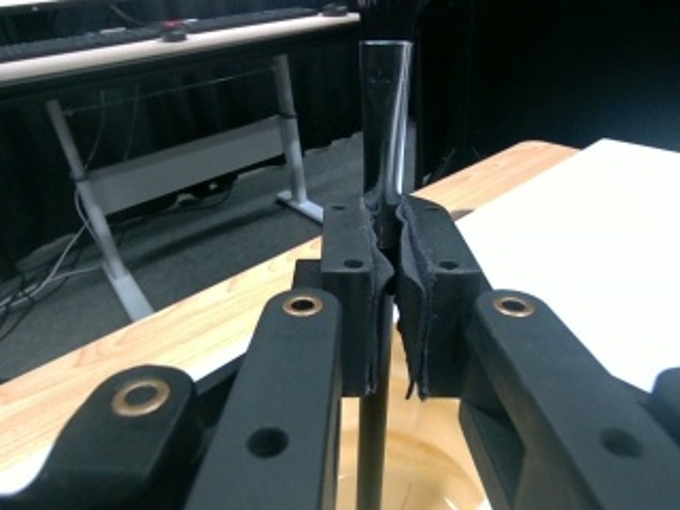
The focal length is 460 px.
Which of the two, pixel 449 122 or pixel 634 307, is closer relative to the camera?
pixel 634 307

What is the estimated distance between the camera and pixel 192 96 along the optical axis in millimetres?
1690

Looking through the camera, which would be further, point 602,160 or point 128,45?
point 128,45

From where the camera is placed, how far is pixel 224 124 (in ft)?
5.952

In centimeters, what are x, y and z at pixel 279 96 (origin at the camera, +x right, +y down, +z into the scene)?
(-22.6, -59.4, 173.5)

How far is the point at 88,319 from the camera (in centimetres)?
147.7

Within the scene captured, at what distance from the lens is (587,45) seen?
1097mm

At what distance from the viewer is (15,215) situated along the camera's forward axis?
1.648 m

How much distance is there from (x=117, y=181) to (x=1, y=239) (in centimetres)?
50.8

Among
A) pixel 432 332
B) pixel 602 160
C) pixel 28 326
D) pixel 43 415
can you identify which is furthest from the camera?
pixel 28 326

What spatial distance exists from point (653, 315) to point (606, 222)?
0.129 meters

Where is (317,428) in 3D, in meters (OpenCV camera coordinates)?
(-0.003, 0.020, 0.053)

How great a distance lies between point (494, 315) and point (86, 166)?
173.5 centimetres

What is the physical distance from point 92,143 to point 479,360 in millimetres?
1731

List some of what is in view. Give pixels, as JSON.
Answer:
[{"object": "thin black rod", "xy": [385, 117]}]

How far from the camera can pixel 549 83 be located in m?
1.221

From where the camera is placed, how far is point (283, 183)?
2.229m

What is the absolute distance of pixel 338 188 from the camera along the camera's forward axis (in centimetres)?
209.7
